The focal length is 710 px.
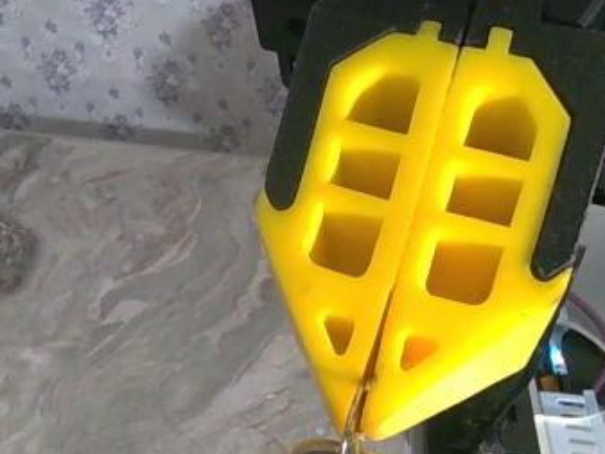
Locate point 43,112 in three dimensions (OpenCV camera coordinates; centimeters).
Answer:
(-28.0, -12.4, 78.4)

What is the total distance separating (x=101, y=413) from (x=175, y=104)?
409mm

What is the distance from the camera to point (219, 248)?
57.3cm

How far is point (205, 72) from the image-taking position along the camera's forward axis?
736mm

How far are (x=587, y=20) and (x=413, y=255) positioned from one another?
48 mm

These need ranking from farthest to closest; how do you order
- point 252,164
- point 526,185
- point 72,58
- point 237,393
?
point 72,58 > point 252,164 > point 237,393 > point 526,185

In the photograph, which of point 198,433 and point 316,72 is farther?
point 198,433

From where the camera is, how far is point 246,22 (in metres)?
0.70

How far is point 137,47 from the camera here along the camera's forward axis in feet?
2.40

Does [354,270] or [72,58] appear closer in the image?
[354,270]

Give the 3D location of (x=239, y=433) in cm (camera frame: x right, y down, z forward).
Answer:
(-3.8, 12.5, 42.5)

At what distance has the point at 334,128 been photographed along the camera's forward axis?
0.12 m

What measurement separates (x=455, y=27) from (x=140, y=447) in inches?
14.11

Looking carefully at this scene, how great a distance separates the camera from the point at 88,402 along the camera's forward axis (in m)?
0.44

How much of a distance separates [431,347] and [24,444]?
371mm

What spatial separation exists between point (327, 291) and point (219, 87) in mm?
658

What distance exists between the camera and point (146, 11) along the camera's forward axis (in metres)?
0.71

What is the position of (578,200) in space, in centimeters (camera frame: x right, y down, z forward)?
(4.2, -0.4, 10.5)

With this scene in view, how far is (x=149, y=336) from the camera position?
0.49 m

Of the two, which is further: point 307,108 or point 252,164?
point 252,164

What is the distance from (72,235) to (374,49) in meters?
0.50

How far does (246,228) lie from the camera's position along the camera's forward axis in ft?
1.96

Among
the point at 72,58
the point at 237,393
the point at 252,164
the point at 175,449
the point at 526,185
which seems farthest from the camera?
the point at 72,58
